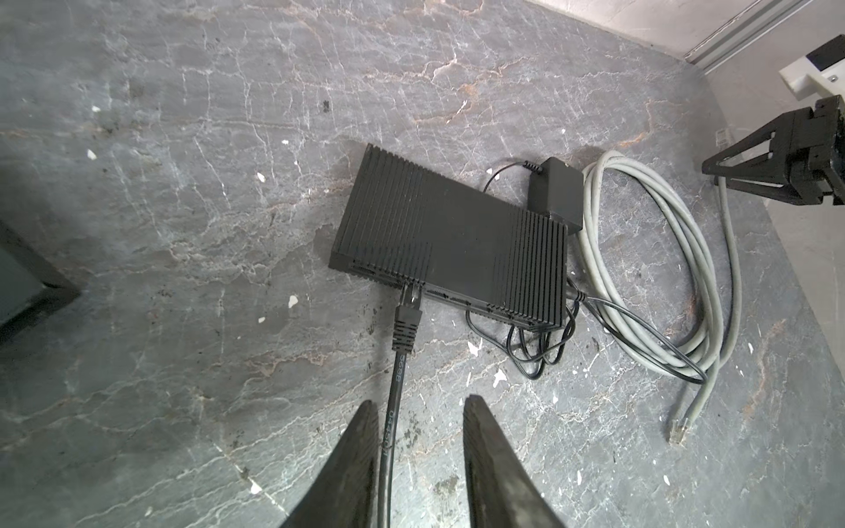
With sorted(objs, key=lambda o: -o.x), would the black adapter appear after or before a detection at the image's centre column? before
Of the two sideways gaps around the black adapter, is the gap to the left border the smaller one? no
